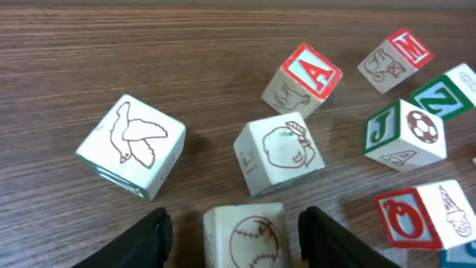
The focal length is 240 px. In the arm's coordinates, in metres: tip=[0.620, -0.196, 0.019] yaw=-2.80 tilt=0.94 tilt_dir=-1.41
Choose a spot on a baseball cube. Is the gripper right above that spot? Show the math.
Baseball cube: pixel (245, 237)
Going straight down, the gripper lands at: (236, 220)
Offset right in the image ~ 0.003 m
Offset up in the image ~ -0.006 m
Image right, in the arm's axes = (cos(yaw), sin(yaw)) = (cos(-2.80), sin(-2.80)) = (-0.942, -0.335)
Image up, in the arm's axes = (-sin(yaw), cos(yaw)) = (0.335, -0.942)
Move = offset right * image right + offset up * image up = 0.003 * (-0.942, -0.335) + (-0.006) * (0.335, -0.942) = (-0.005, 0.005) m
Target = tip + move = (0.620, -0.196) + (-0.005, 0.005) = (0.615, -0.191) m
Distance to move = sqrt((-0.005)**2 + 0.005**2) = 0.007 m
Lined up (within 0.02 m)? 0.007 < 0.02, so yes
